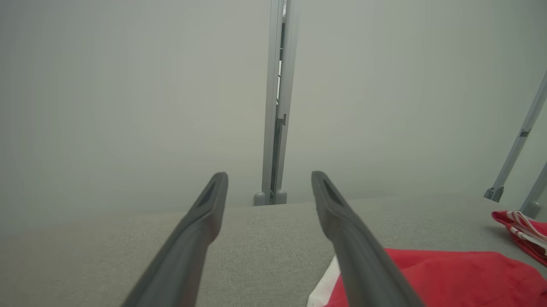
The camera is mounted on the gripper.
Q1. Check whether the distance from the camera to the wall at x=107, y=85 exceeds 20 cm.
A1. yes

